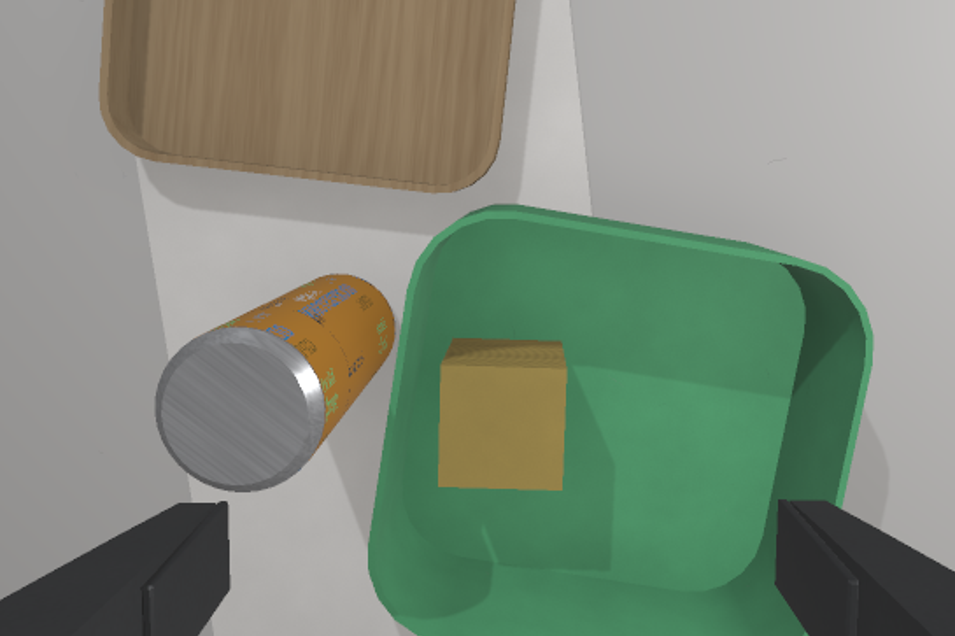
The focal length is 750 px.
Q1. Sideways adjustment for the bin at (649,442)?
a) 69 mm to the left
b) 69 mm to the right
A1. b

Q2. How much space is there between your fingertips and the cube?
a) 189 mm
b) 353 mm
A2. a

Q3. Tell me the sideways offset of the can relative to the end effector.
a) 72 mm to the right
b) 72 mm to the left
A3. b

